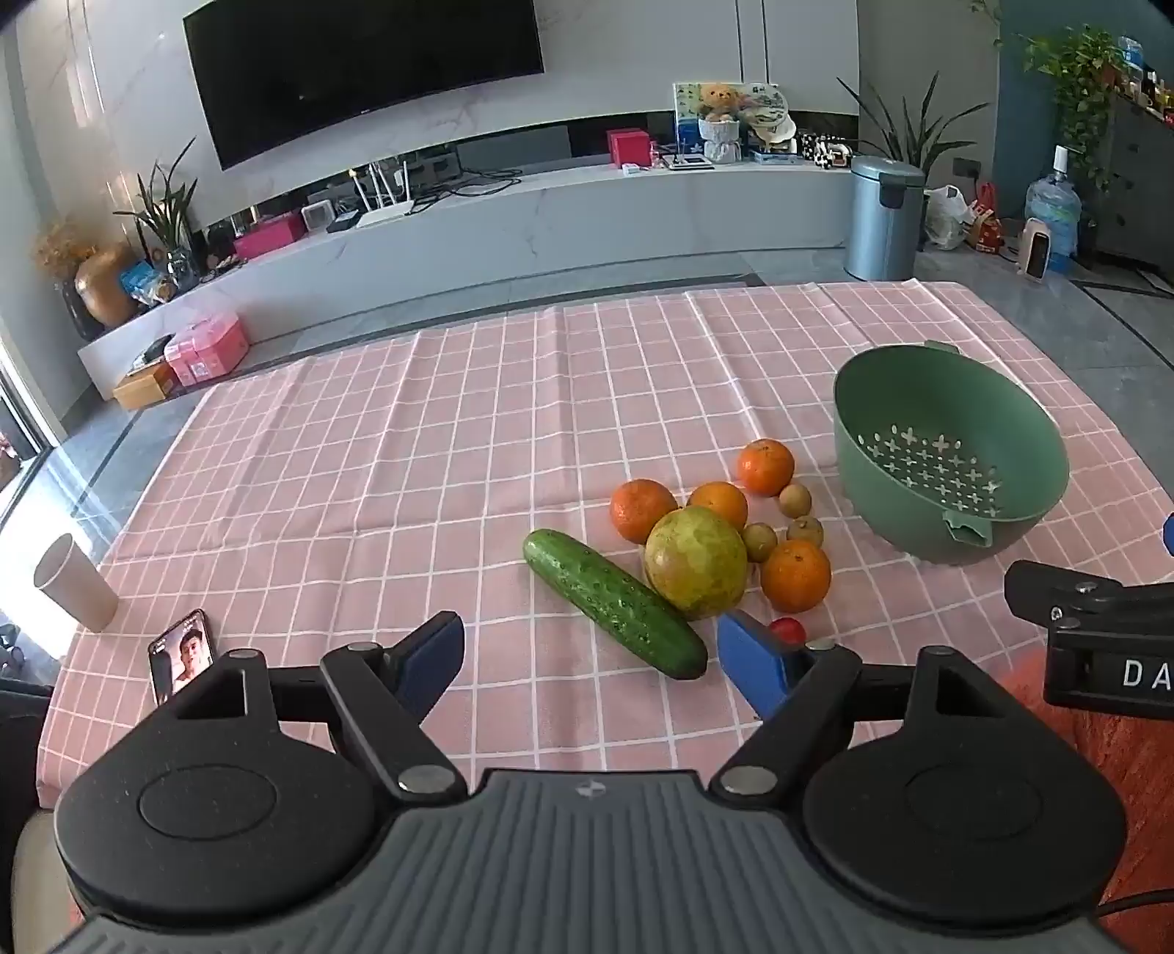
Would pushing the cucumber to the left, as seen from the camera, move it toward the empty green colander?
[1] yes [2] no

2

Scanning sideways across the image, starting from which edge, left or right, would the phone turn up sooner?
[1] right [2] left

2

